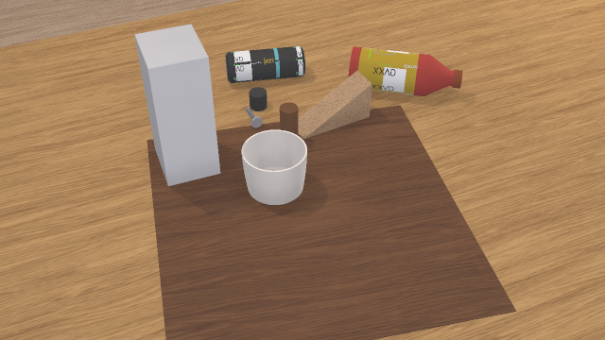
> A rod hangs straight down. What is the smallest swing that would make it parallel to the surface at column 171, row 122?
Around 0°
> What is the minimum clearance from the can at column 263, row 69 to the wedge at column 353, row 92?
Around 95 mm
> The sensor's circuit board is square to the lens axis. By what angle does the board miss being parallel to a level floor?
Around 48°
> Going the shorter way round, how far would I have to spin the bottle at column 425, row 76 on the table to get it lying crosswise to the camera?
Around 11°
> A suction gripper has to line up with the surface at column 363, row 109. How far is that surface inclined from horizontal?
Around 90°
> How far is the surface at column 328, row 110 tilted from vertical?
Around 62°
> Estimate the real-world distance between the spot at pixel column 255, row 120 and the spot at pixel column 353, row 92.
Around 161 mm
